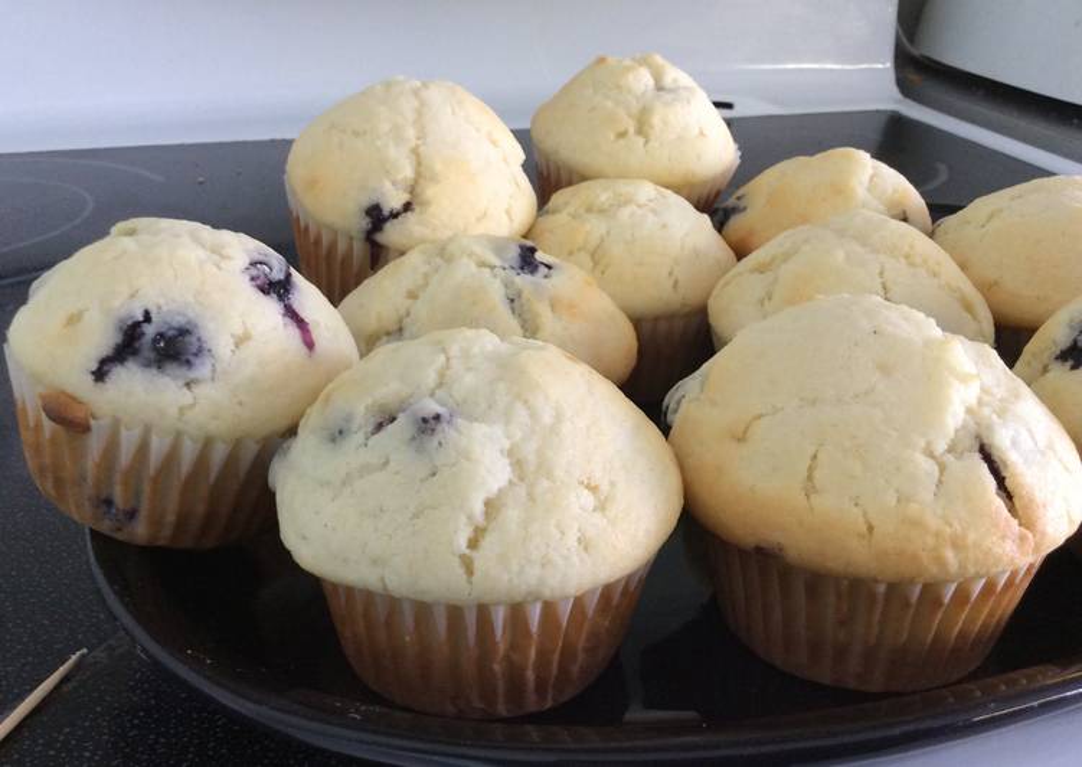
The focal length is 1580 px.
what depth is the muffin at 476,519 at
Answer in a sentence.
The muffin at 476,519 appears at a camera distance of 10.9 inches.
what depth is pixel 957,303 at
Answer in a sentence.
Pixel 957,303 appears at a camera distance of 13.8 inches.
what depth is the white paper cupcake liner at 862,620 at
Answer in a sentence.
The white paper cupcake liner at 862,620 appears at a camera distance of 11.6 inches.
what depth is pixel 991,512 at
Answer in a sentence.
Pixel 991,512 appears at a camera distance of 11.1 inches.
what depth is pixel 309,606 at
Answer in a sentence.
Pixel 309,606 appears at a camera distance of 12.1 inches.
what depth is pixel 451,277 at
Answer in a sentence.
Pixel 451,277 appears at a camera distance of 13.8 inches.
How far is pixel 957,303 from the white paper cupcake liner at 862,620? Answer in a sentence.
The direct distance between pixel 957,303 and the white paper cupcake liner at 862,620 works out to 3.6 inches.
